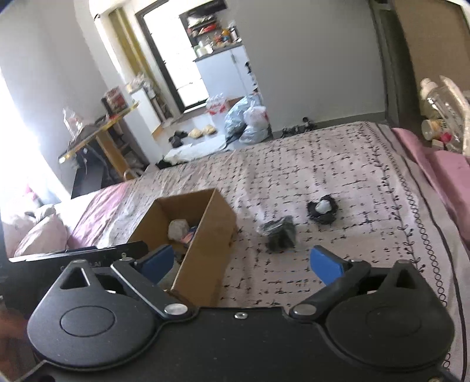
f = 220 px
Operator: Width of the dark crumpled cloth please. Use m. Return JSON.
Robot: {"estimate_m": 0.051}
Operator: Compute the depth of the bed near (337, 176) in camera coordinates. Use m. Return JSON.
Robot: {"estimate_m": 0.428}
Operator: Give the depth of the dark crumpled cloth relative to the camera. Use m. Return JSON.
Robot: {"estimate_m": 0.338}
